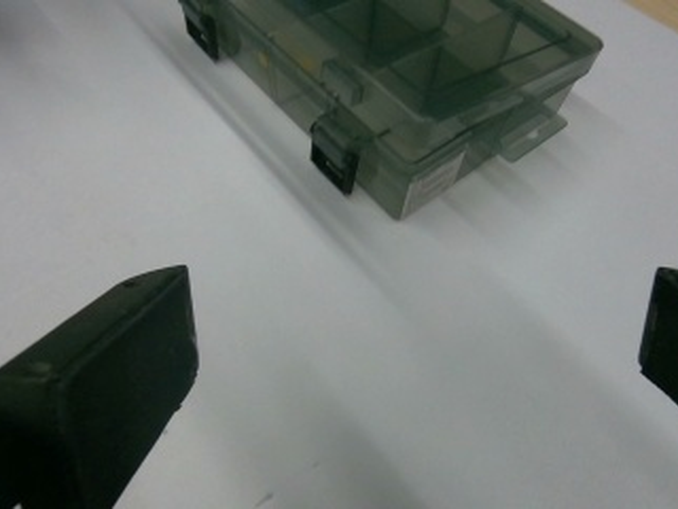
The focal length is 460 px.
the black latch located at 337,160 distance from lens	19.9cm
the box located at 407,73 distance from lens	21.2cm
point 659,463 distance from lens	16.1cm
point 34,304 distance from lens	18.7cm
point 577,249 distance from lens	20.8cm
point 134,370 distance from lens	7.2cm
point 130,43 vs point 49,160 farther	point 130,43
